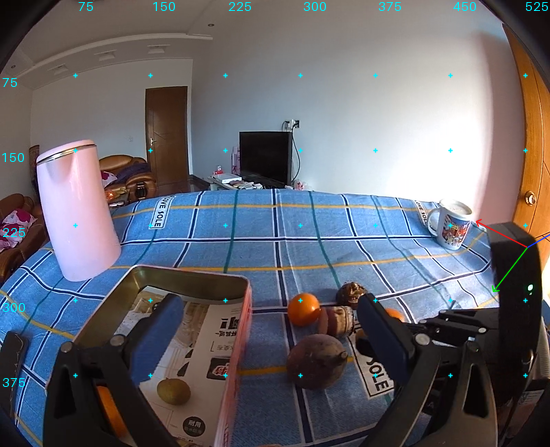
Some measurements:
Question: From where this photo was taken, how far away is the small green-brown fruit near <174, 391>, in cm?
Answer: around 11.7 centimetres

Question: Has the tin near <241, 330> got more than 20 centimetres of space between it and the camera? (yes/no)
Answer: no

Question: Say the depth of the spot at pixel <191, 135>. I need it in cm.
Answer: around 381.6 centimetres

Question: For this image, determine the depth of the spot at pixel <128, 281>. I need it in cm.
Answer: around 20.4 centimetres

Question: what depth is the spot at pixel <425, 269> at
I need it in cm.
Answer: around 29.0 centimetres

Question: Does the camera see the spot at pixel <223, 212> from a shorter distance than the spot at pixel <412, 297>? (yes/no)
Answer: no

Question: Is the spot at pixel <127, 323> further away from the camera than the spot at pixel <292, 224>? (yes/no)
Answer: no

